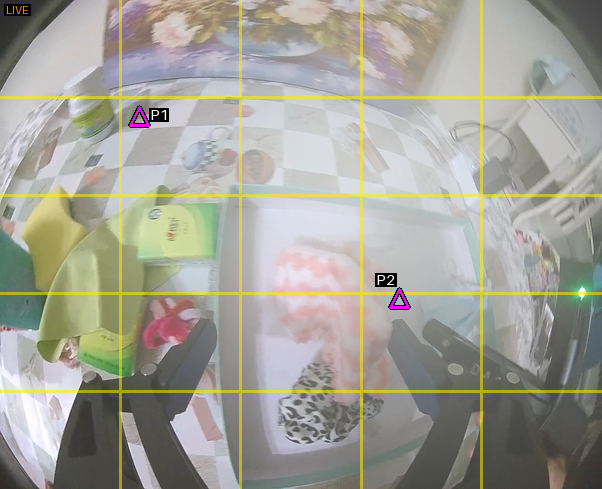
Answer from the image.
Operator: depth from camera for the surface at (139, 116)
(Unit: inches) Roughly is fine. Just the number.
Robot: 9
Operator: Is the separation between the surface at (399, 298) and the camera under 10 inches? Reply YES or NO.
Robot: YES.
